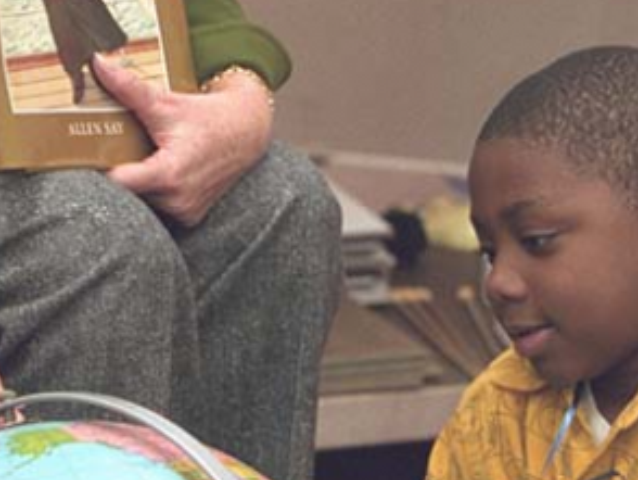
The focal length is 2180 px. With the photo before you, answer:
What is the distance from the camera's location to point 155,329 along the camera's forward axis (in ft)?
5.64

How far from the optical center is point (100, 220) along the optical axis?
1713 millimetres

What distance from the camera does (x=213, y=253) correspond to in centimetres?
186

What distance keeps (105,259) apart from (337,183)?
8.40 feet

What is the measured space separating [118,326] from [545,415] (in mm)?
391

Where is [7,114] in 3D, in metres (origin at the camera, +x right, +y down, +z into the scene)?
(-0.25, -0.10, 1.77)

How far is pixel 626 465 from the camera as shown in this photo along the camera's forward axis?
180cm

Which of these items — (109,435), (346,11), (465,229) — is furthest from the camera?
(346,11)

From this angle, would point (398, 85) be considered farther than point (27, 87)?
Yes

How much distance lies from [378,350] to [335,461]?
331 mm

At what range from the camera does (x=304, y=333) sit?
1903 millimetres

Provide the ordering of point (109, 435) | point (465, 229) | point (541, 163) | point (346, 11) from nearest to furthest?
point (109, 435) < point (541, 163) < point (465, 229) < point (346, 11)

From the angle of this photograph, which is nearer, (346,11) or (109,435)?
(109,435)

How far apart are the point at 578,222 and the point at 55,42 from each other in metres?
0.46

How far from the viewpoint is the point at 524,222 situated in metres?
1.74

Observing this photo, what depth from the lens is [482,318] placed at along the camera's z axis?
127 inches

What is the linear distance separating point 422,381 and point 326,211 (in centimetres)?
109

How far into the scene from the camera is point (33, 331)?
5.55 feet

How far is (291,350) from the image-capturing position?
1.90 metres

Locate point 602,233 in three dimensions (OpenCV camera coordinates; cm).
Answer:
(22, -1, 174)

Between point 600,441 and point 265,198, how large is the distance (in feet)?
1.15

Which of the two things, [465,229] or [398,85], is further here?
[398,85]

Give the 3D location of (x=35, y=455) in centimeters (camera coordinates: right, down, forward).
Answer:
(-18, 14, 140)
